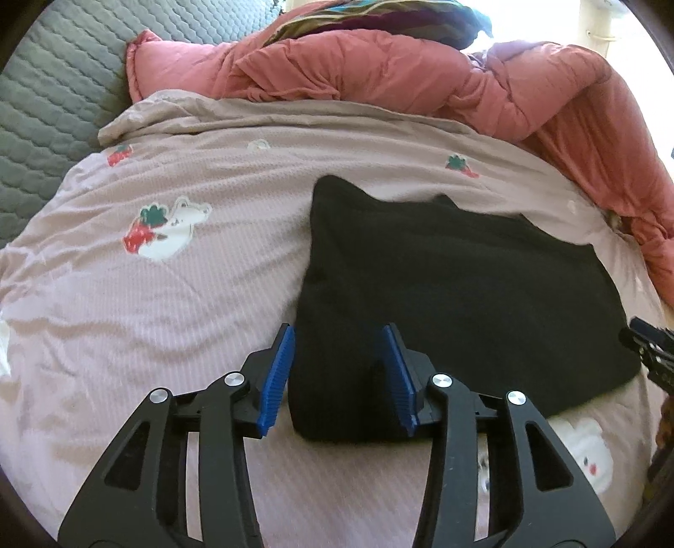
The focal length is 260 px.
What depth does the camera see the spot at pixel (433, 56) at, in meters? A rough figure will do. 0.34 m
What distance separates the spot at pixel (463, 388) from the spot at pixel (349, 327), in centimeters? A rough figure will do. 8 cm
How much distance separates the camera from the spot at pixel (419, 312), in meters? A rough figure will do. 0.16 m
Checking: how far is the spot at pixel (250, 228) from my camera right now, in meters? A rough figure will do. 0.23 m
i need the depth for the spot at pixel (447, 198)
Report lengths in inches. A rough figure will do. 11 in
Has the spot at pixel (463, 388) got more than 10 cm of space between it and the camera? no
